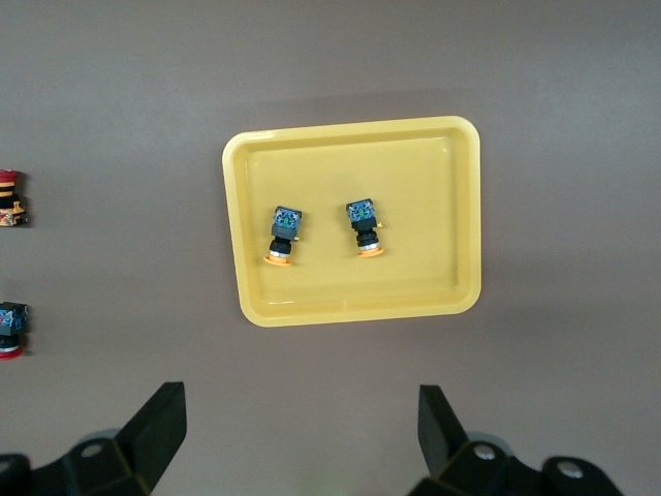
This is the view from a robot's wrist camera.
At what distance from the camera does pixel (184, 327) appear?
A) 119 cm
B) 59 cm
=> B
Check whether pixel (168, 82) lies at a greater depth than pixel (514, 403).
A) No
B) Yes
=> A
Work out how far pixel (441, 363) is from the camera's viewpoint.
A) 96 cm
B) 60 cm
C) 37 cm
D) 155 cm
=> B
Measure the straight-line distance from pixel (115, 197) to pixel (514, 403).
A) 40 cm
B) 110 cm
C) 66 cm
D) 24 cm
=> C
